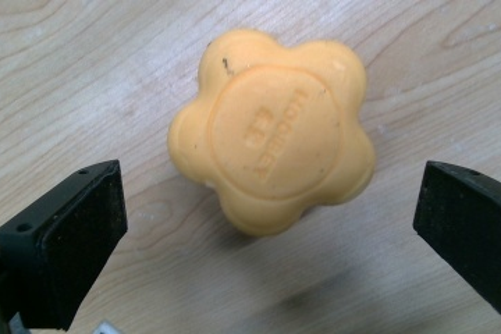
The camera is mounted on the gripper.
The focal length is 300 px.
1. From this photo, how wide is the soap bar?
Roughly 5.8 cm
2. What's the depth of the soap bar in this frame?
Roughly 8.6 cm
